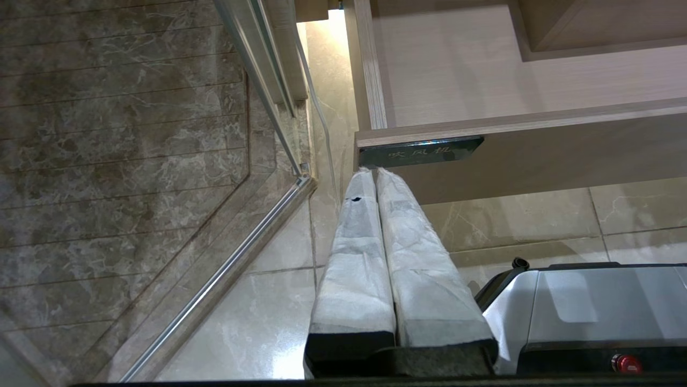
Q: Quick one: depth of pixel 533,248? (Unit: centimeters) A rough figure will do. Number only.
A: 66
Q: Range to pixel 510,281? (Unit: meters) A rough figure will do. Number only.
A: 0.43
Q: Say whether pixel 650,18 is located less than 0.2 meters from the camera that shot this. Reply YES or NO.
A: NO.
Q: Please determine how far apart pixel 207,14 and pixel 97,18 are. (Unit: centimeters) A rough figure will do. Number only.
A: 26
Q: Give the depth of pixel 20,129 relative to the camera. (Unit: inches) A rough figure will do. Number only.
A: 28
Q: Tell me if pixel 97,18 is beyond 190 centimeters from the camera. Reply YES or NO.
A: NO.
